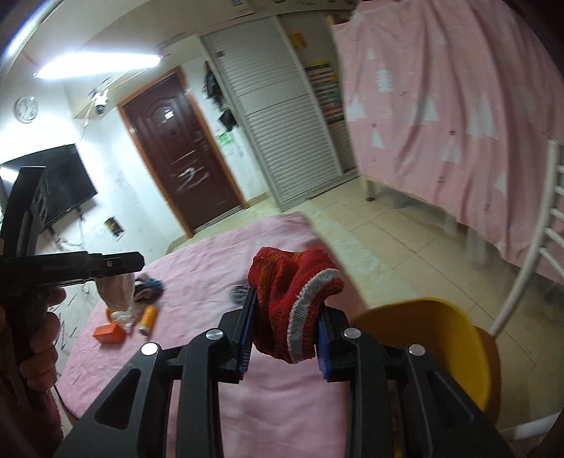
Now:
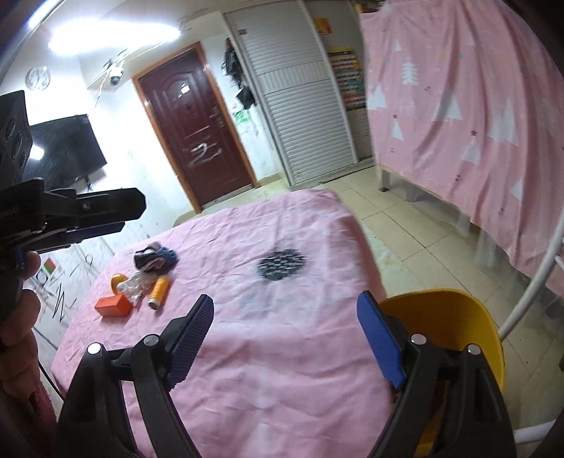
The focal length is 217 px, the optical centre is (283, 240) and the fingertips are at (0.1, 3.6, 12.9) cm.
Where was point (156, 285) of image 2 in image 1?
[145, 313]
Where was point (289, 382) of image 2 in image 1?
[251, 395]
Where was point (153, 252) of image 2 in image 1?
[141, 284]
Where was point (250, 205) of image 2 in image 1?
[227, 234]
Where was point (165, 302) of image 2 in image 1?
[154, 329]
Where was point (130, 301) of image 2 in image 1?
[123, 329]
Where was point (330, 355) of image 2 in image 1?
[286, 371]
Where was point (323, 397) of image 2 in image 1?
[280, 408]
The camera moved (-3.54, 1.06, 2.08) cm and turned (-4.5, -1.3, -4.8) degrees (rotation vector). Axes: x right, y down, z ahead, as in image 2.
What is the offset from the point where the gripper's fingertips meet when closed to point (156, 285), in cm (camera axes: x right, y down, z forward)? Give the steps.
Match in image 1: (145, 313)
Lens distortion: too large to triangulate
Depth ≈ 25.6 cm
Right of the camera ≈ -17.4 cm
Down from the camera ≈ 6.1 cm
From the fingertips = (right, down, depth) - fingertips = (-17.4, 6.1, 25.6) - (0.1, 3.6, 12.9) = (-17.5, 2.5, 12.7) cm
If I closed now, would that point be between the fingertips? no
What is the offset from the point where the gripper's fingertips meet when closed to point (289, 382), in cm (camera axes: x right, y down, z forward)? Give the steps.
Match in image 1: (251, 395)
Lens distortion: too large to triangulate
Depth ≈ 13.0 cm
Right of the camera ≈ 0.4 cm
Down from the camera ≈ 10.1 cm
From the fingertips = (right, down, depth) - fingertips = (0.4, 10.1, 13.0) - (0.1, 3.6, 12.9) = (0.3, 6.5, 0.1) cm
If I closed now, would that point be between the fingertips? no
